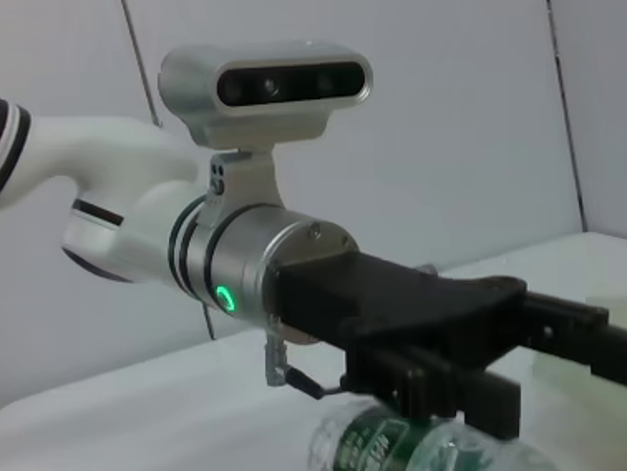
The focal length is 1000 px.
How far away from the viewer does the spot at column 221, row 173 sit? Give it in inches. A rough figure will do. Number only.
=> 19
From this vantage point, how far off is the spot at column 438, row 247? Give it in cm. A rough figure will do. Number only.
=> 100
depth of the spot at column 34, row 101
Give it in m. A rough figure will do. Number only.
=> 0.89
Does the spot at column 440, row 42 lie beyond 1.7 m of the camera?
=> No
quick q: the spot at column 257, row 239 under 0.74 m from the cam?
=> Yes
